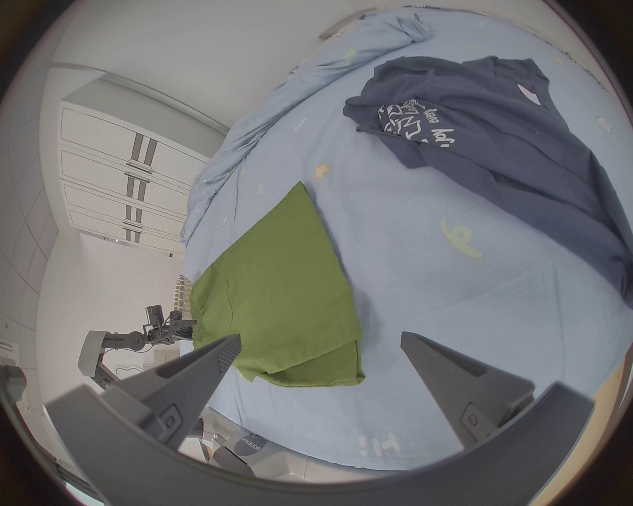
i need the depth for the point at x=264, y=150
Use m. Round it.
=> Roughly 0.49 meters.
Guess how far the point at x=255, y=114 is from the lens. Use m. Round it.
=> Approximately 0.49 meters.
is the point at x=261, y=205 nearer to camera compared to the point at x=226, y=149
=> Yes
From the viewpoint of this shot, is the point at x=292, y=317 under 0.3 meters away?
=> Yes
